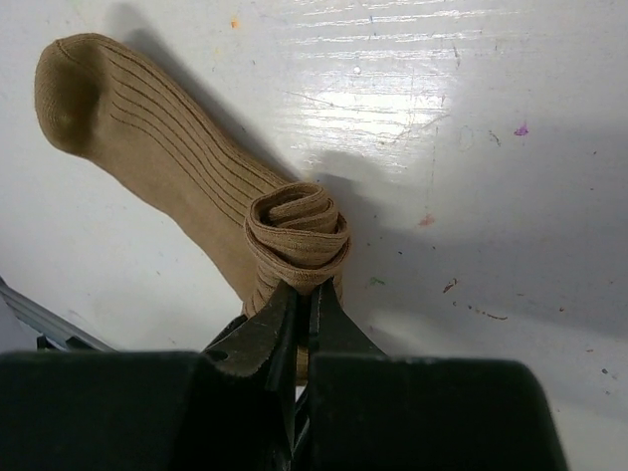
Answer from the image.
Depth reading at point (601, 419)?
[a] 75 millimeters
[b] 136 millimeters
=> b
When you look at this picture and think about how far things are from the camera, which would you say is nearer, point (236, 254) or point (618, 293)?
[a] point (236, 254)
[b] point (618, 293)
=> b
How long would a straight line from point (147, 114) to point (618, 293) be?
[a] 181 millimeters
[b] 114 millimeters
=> a
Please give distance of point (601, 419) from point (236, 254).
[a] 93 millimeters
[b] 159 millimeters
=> b
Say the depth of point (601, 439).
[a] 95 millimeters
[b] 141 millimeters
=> b
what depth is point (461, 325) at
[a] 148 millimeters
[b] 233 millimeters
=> a
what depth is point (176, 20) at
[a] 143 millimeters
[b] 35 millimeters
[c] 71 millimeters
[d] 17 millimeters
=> a
